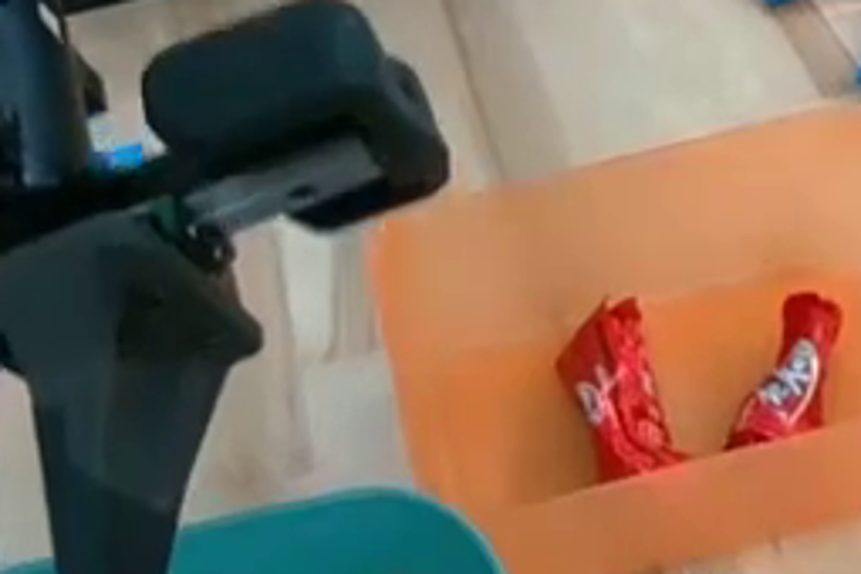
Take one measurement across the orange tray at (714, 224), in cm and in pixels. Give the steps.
Real size ≈ 13.7 cm
Edges: (672, 148), (763, 539)
Apparent size = √((763 - 672)² + (539 - 148)²) = 401 px
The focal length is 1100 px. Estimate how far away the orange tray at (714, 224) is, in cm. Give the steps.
Depth = focal length × real size / apparent size = 1100 × 13.7 / 401 = 37.6 cm
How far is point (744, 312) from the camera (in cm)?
40.8
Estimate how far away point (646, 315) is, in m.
0.41
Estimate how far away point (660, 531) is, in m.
0.33
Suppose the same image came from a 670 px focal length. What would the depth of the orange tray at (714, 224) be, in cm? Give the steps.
Depth = focal length × real size / apparent size = 670 × 13.7 / 401 = 22.9 cm
